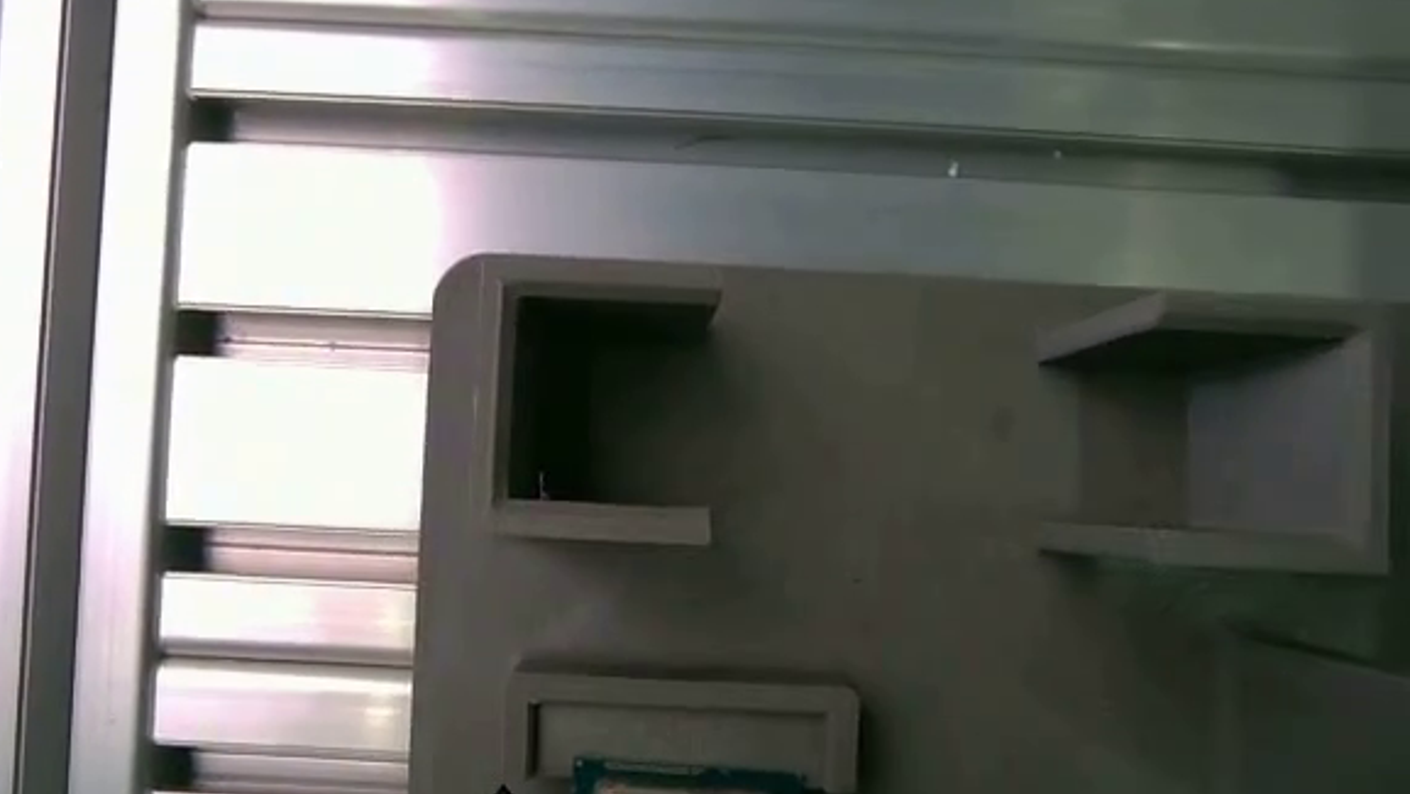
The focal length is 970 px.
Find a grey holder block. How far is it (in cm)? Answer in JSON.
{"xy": [1232, 416], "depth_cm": 15.8}
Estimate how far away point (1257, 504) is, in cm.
15.1
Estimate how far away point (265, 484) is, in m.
0.177
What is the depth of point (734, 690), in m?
0.160
